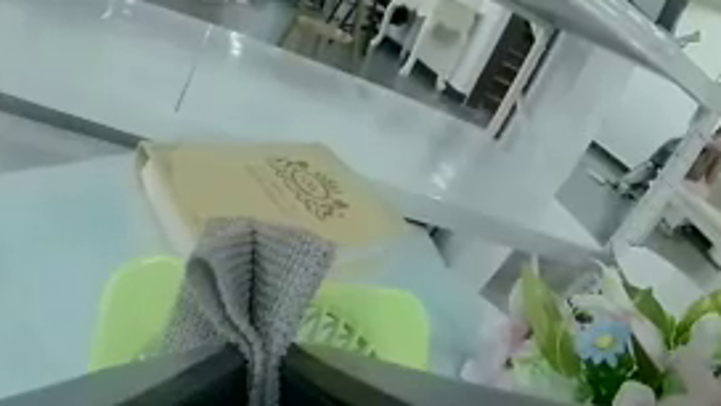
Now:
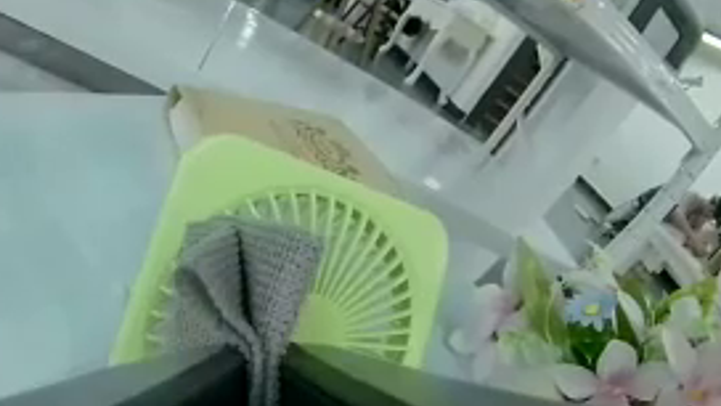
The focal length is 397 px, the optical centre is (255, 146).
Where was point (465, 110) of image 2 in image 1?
[465, 91]
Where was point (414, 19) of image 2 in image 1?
[401, 9]
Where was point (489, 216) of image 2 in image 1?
[497, 210]
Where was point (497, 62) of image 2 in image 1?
[490, 38]
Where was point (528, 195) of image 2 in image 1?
[538, 176]
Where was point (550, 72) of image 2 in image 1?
[543, 46]
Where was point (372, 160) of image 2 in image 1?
[362, 184]
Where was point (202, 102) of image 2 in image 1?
[171, 159]
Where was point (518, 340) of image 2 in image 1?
[532, 367]
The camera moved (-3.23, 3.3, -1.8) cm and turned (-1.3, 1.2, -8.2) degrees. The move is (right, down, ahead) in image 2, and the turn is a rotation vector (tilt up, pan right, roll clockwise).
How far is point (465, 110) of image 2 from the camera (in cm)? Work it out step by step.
In image 1: (465, 91)
Lens distortion: too large to triangulate
Estimated depth ~ 314.5 cm
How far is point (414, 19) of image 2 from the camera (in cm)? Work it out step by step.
In image 1: (401, 9)
Lens distortion: too large to triangulate
Estimated depth ~ 352.8 cm
